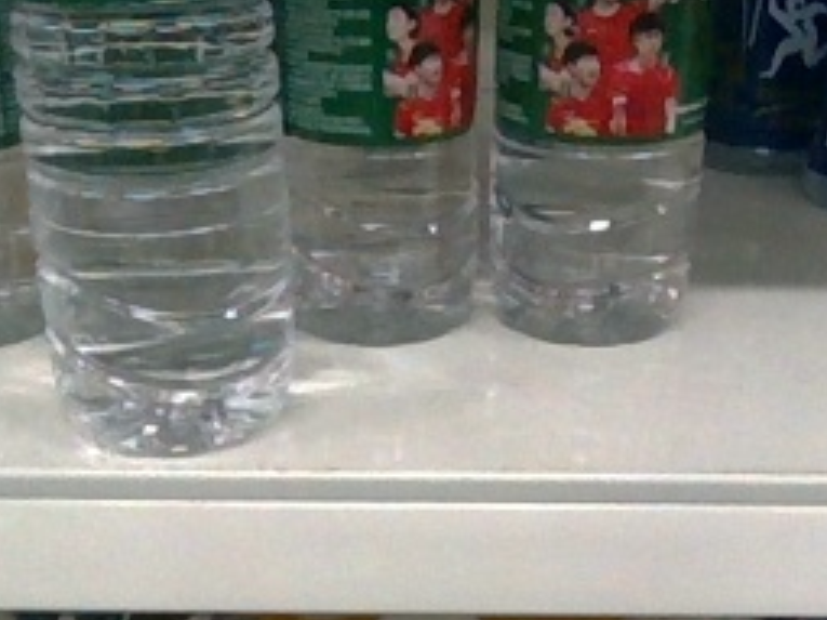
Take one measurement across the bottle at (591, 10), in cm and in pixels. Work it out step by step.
Physical span ≈ 5.7 cm
Edge pixels: (501, 5), (708, 17)
Span in the image = √((708 - 501)² + (17 - 5)²) = 207 px
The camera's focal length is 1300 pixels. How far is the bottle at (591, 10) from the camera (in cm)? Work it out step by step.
Depth = focal length × physical span / span in the image = 1300 × 5.7 / 207 = 35.8 cm
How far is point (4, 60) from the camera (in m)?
0.36
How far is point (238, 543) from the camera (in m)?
0.32
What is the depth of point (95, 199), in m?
0.30
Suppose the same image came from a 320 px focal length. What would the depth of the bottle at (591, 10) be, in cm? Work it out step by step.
Depth = focal length × physical span / span in the image = 320 × 5.7 / 207 = 8.8 cm
